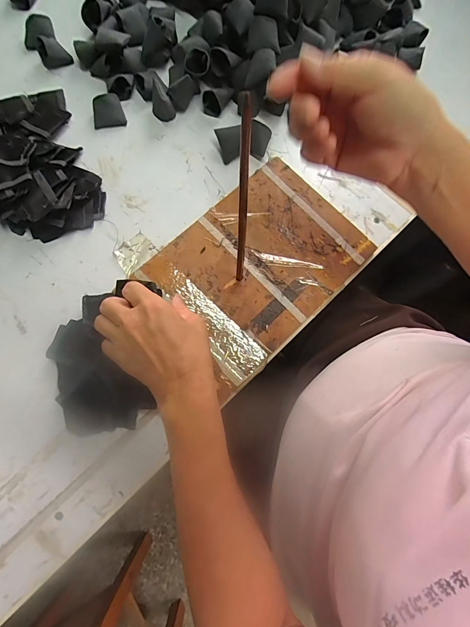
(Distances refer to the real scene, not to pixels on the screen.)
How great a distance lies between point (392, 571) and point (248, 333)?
240 mm

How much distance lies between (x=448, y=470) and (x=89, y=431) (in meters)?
0.318

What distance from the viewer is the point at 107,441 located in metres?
0.337

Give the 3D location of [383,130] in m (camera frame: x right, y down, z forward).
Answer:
(0.102, -0.125, 0.216)

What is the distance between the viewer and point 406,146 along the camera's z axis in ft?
0.705

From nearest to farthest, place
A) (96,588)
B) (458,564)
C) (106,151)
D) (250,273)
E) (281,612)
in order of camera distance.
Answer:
(458,564), (281,612), (250,273), (106,151), (96,588)

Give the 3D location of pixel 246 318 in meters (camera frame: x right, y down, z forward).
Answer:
(0.013, 0.005, 0.363)

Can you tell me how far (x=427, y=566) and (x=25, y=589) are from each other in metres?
0.363

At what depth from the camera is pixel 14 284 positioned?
374 mm

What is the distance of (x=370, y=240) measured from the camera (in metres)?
0.408

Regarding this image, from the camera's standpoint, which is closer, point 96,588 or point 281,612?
point 281,612

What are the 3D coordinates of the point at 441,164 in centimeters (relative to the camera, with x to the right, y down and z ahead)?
(14.5, -10.4, 22.1)

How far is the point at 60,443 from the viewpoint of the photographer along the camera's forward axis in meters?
0.333

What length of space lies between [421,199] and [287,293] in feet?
0.542

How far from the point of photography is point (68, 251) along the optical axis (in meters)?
0.384

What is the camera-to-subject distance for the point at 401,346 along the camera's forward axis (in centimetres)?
33.5

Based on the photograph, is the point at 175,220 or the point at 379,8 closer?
the point at 175,220

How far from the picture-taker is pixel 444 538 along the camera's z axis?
15.0cm

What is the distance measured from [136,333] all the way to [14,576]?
0.275 metres

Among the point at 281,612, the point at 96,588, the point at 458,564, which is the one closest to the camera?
the point at 458,564

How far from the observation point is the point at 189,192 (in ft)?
1.346

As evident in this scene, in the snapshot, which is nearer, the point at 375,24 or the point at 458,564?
the point at 458,564

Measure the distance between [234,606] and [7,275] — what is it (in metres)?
0.397
